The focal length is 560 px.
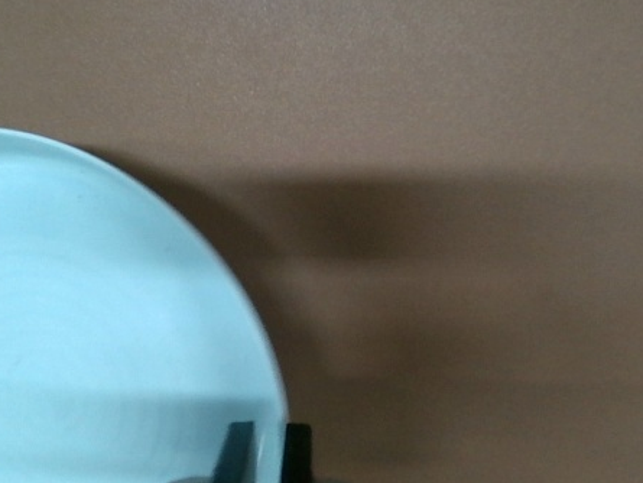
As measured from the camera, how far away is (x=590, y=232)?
0.623 feet

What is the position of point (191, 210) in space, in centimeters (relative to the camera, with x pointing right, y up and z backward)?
(-4.5, 1.1, -19.3)

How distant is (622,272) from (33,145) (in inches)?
7.70

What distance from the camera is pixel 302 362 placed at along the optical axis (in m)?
0.202

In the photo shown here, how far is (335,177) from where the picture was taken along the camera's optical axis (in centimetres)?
18.9

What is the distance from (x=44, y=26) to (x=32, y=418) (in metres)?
0.138

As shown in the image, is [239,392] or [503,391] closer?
[239,392]

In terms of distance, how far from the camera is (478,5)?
178 millimetres

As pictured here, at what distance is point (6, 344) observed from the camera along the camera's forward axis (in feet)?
0.644

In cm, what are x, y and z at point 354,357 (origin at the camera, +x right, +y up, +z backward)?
(1.2, -4.2, -20.1)

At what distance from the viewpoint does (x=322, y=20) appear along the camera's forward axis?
0.591 feet

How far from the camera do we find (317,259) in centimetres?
19.5

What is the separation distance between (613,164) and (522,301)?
0.054m

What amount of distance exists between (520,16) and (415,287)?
93 millimetres

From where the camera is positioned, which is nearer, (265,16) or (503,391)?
(265,16)

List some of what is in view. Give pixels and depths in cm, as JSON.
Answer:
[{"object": "plate", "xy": [29, 343], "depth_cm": 19.5}]

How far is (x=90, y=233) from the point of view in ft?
0.594
